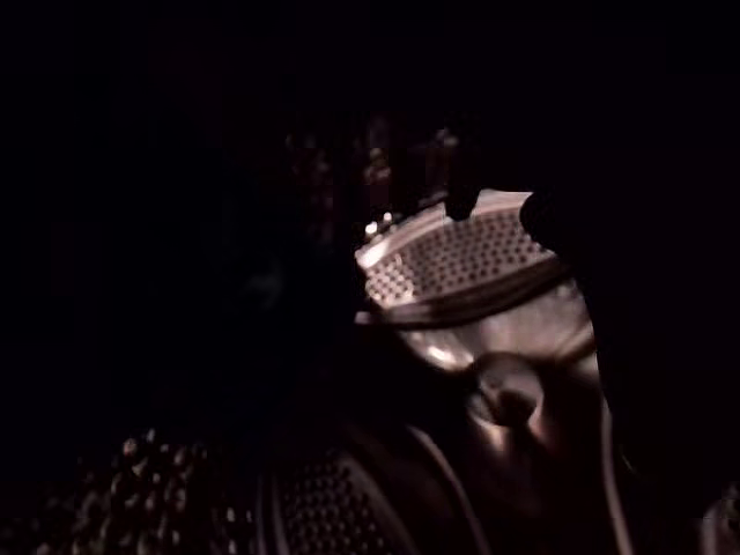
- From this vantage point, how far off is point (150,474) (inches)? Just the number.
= 2.9
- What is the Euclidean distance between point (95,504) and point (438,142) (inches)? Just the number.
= 3.7
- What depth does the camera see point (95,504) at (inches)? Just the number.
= 2.6
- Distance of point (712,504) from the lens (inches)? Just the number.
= 2.7
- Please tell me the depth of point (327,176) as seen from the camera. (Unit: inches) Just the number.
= 3.0
